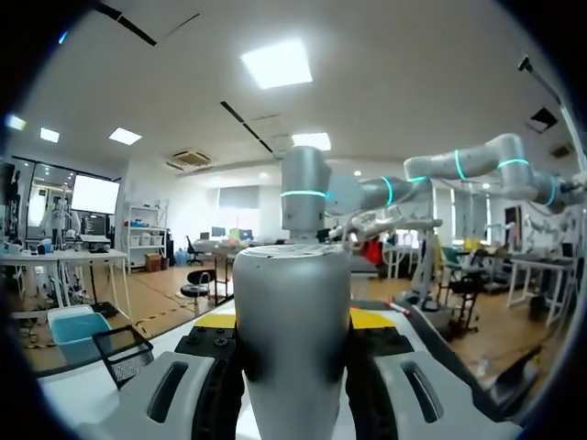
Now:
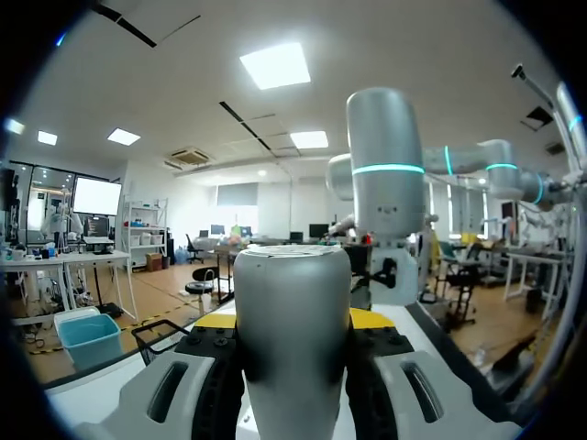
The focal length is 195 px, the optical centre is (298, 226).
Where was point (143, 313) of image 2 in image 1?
[138, 313]
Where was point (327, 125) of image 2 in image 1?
[329, 126]
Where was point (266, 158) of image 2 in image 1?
[268, 160]
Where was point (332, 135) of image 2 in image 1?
[334, 137]
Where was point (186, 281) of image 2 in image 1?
[183, 284]
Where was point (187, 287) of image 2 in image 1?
[183, 289]
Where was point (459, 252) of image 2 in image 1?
[463, 258]
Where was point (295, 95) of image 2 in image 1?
[297, 96]
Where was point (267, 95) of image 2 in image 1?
[268, 95]
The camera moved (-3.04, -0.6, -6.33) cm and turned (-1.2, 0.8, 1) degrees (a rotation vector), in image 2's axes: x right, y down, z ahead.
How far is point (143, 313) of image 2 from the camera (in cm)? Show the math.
Match in image 1: (138, 313)
Lens distortion: too large to triangulate
Depth ≈ 156.5 cm
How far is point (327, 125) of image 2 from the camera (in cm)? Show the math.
Match in image 1: (329, 126)
Lens distortion: too large to triangulate
Depth ≈ 272.6 cm
